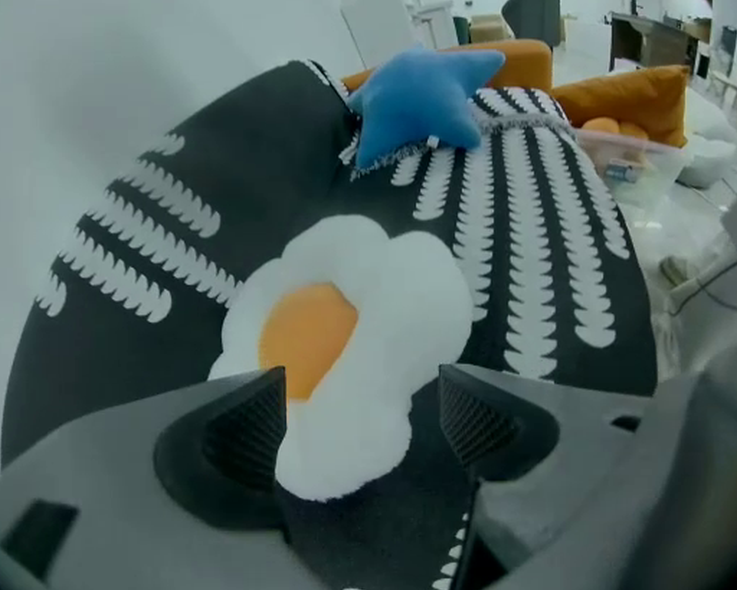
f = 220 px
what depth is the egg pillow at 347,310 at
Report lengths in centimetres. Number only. 19.6
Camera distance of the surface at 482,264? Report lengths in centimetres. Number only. 21.8
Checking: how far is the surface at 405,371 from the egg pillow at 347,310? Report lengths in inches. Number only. 2.9
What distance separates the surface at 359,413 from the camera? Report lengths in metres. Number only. 0.156
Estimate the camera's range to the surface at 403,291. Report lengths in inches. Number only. 7.2
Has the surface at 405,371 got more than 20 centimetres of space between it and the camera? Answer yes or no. No
